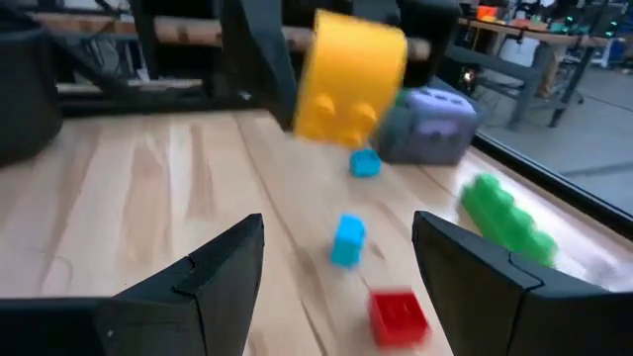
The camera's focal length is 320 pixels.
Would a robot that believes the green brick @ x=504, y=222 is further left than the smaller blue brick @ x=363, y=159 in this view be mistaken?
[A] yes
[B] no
[A] yes
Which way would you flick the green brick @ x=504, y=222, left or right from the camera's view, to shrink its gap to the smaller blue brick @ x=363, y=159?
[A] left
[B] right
[A] left
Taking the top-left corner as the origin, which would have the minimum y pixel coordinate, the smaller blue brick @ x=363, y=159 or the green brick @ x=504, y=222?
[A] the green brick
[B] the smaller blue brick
[B] the smaller blue brick
